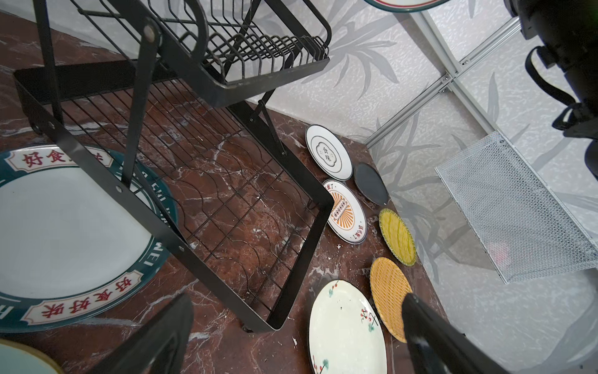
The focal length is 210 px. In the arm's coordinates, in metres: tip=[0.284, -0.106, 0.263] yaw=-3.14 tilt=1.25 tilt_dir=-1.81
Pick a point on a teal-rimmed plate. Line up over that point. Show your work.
Teal-rimmed plate: pixel (64, 227)
Where the gripper would land: (175, 349)
Gap right in the picture ≈ -0.156 m
Gap up in the picture ≈ 0.099 m
Picture right, in the arm's axes = (cos(yaw), sin(yaw)) = (cos(-3.14), sin(-3.14)) = (-1.000, -0.002)
Picture up, in the arm's axes = (-sin(yaw), cos(yaw)) = (0.002, -1.000)
Move = gap right × picture right + gap up × picture up = -0.156 × (-1.000, -0.002) + 0.099 × (0.002, -1.000) = (0.156, -0.099) m
Target = tip + move = (0.284, -0.106) + (0.156, -0.099) = (0.440, -0.205) m
Distance to move = √(0.156² + (-0.099)²) = 0.185 m
Lined up to begin with (within 0.02 m)? 0.185 ≥ 0.02, so no
